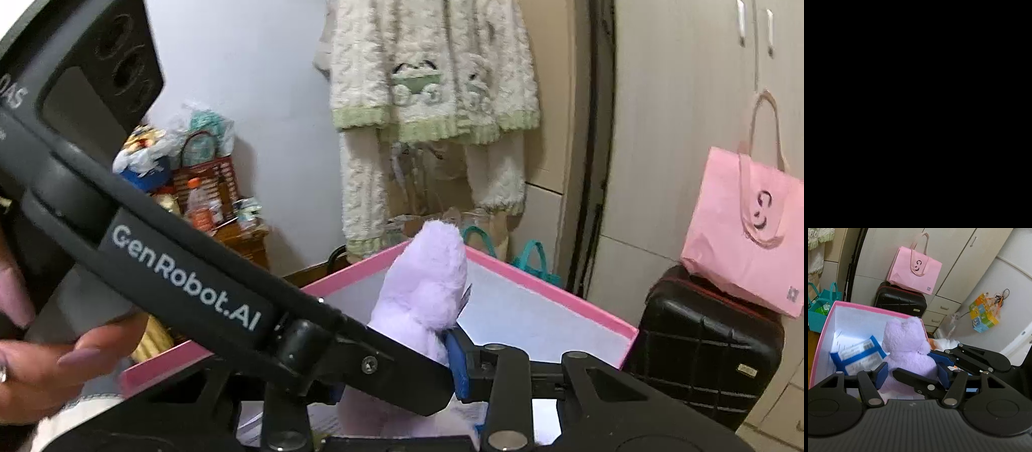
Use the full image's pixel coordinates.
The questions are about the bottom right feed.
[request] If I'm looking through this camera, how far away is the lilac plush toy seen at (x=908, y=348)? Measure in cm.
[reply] 14.8 centimeters
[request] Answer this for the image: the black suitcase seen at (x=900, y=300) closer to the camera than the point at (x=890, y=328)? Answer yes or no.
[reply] No
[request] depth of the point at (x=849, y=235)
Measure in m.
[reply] 0.616 meters
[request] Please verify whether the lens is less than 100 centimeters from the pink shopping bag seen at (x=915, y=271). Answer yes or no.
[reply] Yes
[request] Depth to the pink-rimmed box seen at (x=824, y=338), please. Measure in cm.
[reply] 17.5 centimeters
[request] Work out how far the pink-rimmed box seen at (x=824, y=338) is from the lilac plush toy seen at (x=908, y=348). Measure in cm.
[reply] 15.2 centimeters
